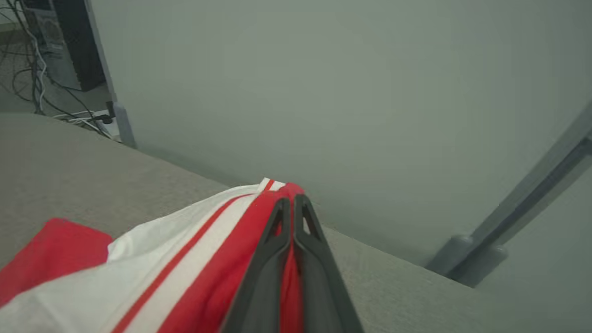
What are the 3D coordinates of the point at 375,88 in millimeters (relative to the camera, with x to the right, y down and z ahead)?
(132, -130, 427)

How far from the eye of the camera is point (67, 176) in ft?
0.92

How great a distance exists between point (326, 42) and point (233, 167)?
0.37 m

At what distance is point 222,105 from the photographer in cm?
55.3

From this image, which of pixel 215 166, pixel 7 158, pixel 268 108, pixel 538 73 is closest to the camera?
pixel 7 158

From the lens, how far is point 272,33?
44.1 cm

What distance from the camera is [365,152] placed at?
1.609 feet

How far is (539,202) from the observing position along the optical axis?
0.42m

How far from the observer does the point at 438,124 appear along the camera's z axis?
0.42 metres

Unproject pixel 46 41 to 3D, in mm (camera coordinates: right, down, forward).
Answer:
(-993, -502, 948)

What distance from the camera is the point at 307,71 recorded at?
452 millimetres

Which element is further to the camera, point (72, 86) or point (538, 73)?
point (72, 86)

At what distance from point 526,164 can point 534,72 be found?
0.15 meters

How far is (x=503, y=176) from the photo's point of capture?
0.42 metres

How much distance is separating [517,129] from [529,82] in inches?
2.73

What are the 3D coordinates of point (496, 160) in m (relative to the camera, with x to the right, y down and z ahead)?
(0.332, -0.010, 0.416)

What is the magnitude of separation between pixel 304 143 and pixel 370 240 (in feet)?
0.94

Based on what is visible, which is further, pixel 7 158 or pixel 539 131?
pixel 539 131

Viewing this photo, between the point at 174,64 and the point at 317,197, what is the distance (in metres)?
0.43

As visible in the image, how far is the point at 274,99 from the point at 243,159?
18.3 cm

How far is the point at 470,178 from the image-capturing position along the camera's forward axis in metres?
0.45

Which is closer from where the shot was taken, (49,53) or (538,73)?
(538,73)

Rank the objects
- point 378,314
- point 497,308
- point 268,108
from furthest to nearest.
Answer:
point 268,108 → point 497,308 → point 378,314
